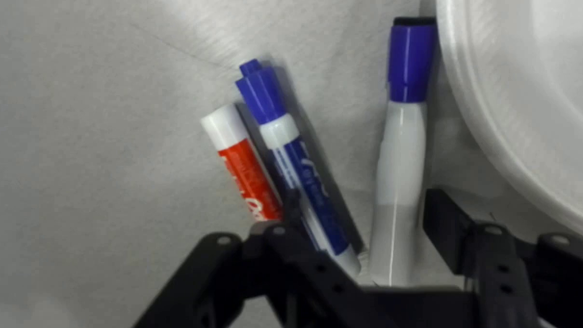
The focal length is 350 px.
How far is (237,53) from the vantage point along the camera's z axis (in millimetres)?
169

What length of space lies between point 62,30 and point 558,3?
22.6cm

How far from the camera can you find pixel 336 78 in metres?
0.16

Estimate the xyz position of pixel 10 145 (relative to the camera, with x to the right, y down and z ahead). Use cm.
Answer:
(-17.9, -1.2, 22.7)

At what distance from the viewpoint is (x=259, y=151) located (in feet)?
0.61

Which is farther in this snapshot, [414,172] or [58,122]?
[58,122]

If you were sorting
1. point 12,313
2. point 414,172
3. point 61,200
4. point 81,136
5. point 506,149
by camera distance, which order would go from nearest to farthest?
point 506,149 → point 414,172 → point 81,136 → point 61,200 → point 12,313

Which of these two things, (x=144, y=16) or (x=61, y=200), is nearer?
(x=144, y=16)

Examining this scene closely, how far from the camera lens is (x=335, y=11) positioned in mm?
151

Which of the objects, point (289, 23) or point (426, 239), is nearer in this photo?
point (289, 23)

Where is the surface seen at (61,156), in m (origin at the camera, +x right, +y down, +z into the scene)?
(-0.142, -0.005, 0.221)

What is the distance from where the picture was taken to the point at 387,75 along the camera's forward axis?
156 mm

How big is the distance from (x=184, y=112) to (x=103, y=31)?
57mm

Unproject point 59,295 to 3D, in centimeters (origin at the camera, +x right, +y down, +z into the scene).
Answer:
(-18.0, 10.2, 27.7)

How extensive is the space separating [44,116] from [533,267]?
0.25 meters

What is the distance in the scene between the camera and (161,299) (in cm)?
9.0

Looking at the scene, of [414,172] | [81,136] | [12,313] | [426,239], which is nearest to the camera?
[414,172]

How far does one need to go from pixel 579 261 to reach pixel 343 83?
10.7cm

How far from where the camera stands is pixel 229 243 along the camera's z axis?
0.11 m

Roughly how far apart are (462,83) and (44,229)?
27.6cm

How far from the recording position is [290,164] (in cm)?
16.5

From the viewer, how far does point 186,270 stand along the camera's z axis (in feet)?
0.34

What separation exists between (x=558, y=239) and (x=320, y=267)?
0.08 meters
